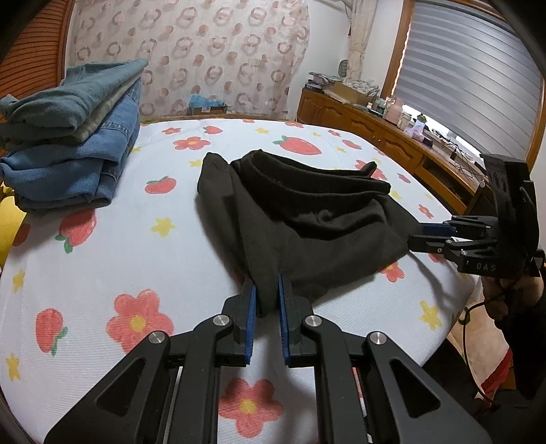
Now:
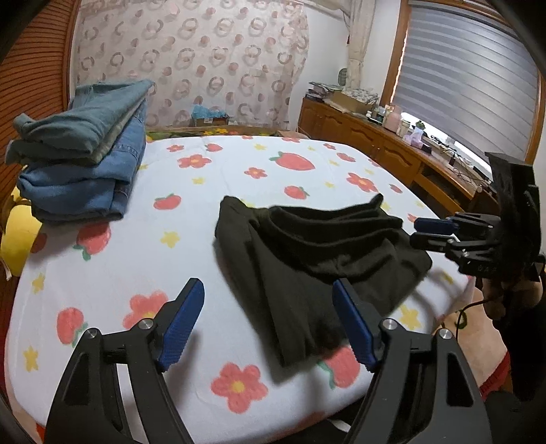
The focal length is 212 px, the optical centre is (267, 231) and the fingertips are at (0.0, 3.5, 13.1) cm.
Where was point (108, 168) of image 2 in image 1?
[95, 147]
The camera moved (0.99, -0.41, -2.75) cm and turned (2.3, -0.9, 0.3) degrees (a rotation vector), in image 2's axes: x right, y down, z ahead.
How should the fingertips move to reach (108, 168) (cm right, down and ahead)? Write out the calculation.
Match in image 1: (95, 147)
Lens distortion: too large to triangulate
Depth by eye ≈ 16.0 cm
Right of the camera ≈ -15.8 cm
Down from the camera ≈ -6.2 cm
From the fingertips = (right, down, depth) - fingertips = (-15.8, -6.2, 16.0) - (0.0, 3.5, 13.1) = (-15.8, -9.7, 2.9) cm
Between the fingers? no
